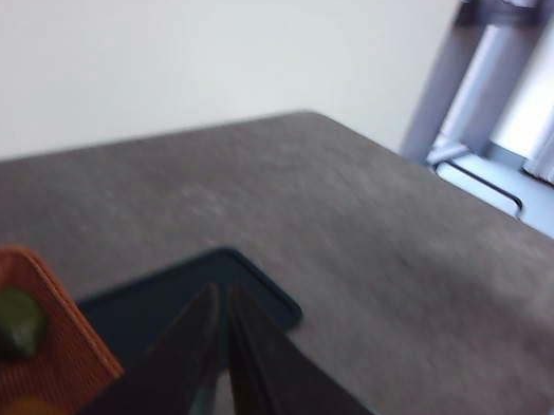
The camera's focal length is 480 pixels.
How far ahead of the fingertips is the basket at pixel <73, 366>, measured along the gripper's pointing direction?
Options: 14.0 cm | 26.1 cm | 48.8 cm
26.1 cm
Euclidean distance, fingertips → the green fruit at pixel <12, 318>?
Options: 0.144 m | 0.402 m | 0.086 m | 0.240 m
0.402 m
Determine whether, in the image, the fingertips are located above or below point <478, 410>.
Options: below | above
above
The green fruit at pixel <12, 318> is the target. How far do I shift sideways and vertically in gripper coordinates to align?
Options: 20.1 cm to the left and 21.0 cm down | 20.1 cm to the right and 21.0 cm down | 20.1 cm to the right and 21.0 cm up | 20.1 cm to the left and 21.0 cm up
20.1 cm to the left and 21.0 cm down
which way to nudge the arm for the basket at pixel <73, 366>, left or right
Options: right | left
left
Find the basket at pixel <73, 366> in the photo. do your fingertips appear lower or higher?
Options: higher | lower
higher
